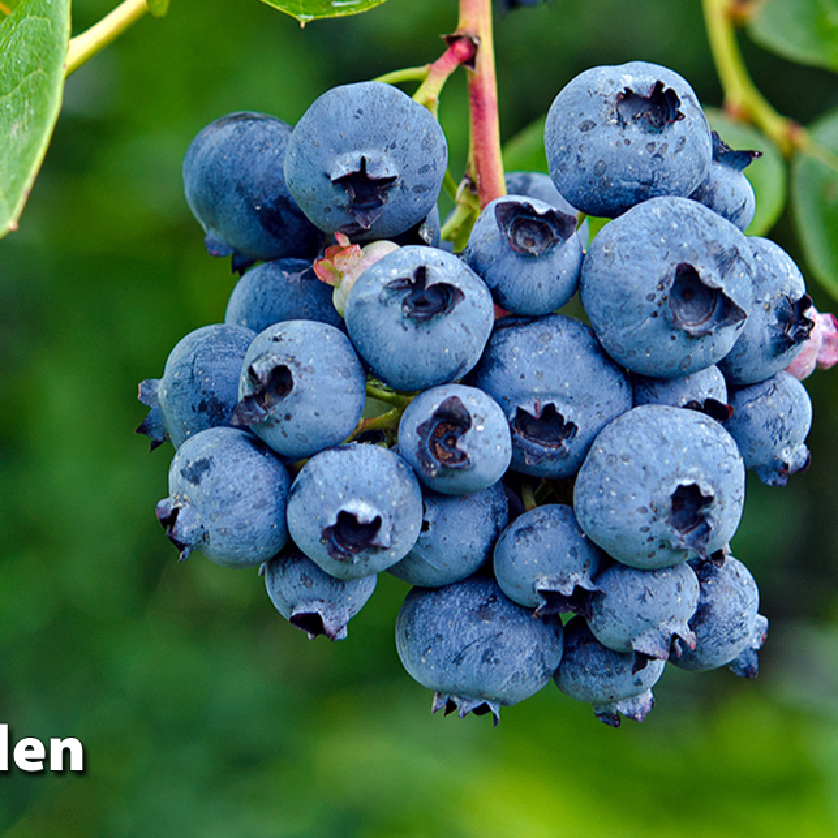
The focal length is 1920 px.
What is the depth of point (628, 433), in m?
0.155
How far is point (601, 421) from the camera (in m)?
0.157
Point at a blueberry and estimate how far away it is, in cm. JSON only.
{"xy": [667, 287], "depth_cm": 15.3}
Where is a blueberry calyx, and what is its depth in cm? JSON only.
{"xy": [534, 228], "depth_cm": 15.7}
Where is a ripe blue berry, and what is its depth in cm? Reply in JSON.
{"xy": [365, 162], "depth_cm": 16.1}
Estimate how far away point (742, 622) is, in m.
0.163
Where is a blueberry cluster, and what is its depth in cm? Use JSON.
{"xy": [494, 391], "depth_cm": 15.8}
